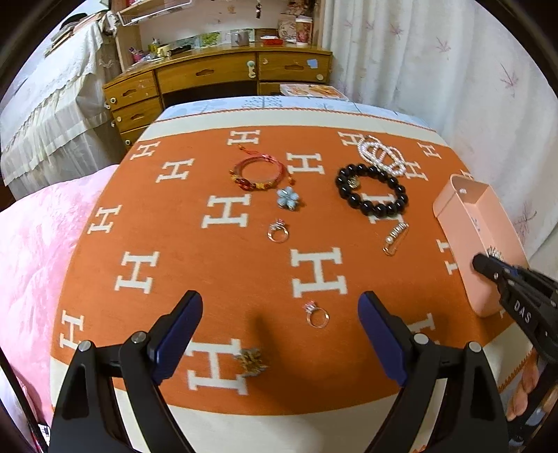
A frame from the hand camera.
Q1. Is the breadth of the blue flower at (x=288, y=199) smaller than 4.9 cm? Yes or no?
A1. yes

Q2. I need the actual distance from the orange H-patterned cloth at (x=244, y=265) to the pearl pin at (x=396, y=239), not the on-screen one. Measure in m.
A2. 0.156 m

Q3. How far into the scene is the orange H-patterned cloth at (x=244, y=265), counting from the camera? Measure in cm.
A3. 18.3 cm

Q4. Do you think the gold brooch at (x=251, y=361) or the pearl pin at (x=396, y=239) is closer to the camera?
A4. the gold brooch

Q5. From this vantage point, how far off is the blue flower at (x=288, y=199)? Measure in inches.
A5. 8.3 in

